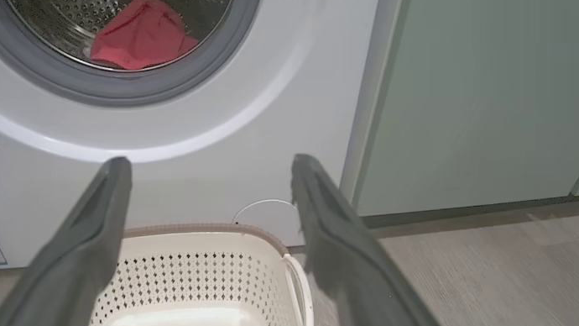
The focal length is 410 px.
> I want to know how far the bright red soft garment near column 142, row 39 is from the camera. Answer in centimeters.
Its depth is about 57.8 cm.
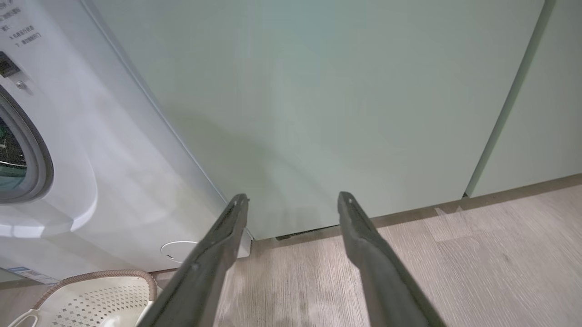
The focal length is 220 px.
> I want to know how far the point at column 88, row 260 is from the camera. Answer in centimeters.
Its depth is about 46.3 cm.
